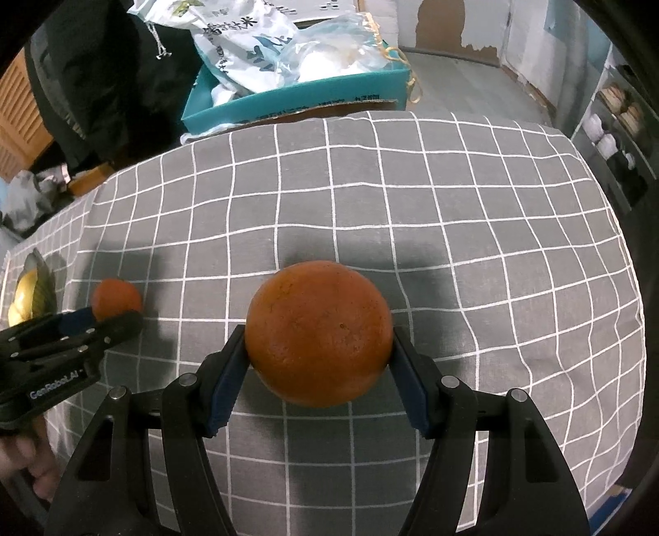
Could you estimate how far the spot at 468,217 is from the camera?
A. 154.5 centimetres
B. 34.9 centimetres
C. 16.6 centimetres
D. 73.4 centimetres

C. 16.6 centimetres

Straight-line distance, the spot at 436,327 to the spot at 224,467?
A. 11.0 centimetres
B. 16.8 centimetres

B. 16.8 centimetres

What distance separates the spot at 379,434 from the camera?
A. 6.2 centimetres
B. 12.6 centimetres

B. 12.6 centimetres

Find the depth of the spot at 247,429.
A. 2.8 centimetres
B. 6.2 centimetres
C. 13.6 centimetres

C. 13.6 centimetres

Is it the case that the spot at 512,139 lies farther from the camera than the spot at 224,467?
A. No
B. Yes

B. Yes

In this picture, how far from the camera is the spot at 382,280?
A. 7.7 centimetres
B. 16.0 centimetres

B. 16.0 centimetres

